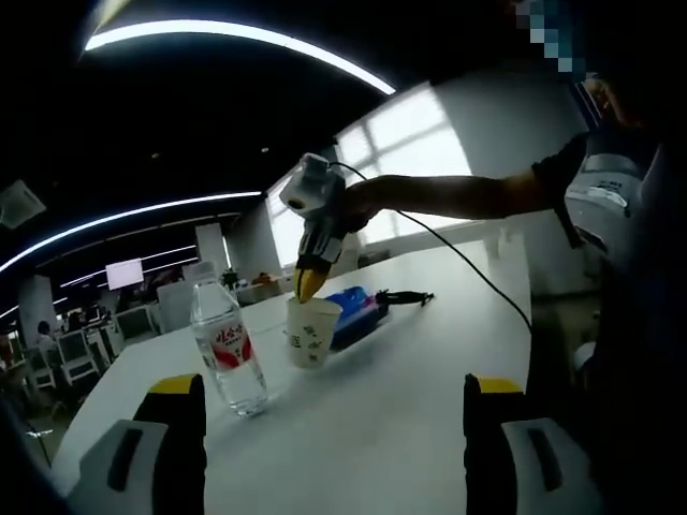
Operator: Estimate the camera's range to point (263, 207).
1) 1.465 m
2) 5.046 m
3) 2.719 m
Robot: 2
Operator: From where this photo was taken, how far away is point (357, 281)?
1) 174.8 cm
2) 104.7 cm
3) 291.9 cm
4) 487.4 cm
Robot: 2
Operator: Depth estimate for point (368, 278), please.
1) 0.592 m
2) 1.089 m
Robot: 2
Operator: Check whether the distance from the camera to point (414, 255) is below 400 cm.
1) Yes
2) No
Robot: 1
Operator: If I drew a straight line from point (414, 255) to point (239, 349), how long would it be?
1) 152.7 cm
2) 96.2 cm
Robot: 1
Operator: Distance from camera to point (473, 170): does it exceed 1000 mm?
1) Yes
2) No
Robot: 1
